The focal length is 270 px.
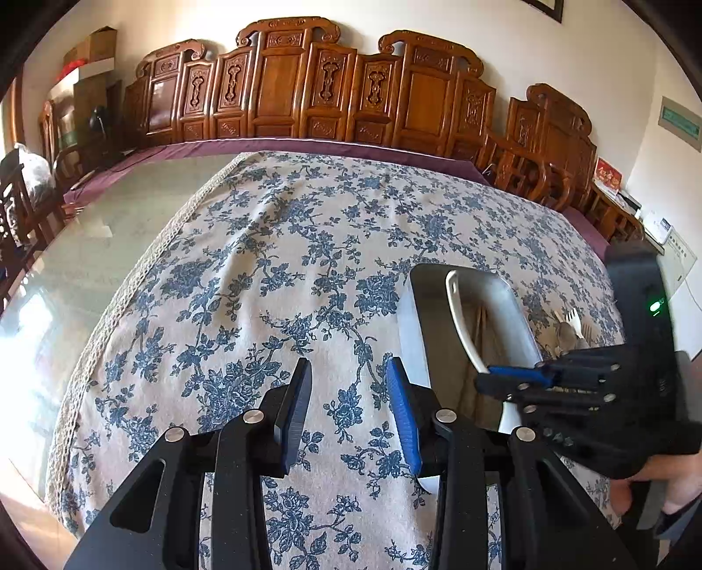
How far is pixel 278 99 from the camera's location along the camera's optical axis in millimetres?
1000

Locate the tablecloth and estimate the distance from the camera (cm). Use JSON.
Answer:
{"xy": [263, 263], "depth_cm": 31.5}

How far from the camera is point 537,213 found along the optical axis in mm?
593

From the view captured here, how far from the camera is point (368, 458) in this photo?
0.594 feet

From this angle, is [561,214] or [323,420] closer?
[323,420]

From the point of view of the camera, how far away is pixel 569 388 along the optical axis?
14.3cm

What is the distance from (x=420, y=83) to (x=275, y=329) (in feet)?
4.309

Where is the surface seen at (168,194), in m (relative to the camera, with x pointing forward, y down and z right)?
(0.424, -0.210, -0.368)

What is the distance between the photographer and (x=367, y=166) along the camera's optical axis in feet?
1.909

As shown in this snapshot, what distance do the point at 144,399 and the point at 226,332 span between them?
0.357 feet

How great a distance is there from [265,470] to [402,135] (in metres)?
1.351

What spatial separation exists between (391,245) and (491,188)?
48.8cm

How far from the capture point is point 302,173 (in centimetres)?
51.0

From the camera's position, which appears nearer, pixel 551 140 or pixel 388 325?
pixel 388 325

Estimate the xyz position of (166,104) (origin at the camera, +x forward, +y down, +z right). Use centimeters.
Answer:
(93.9, -108.4, -103.1)

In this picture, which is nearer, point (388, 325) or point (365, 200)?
point (388, 325)

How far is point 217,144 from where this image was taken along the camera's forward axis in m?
1.004

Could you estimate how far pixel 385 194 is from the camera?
483 mm
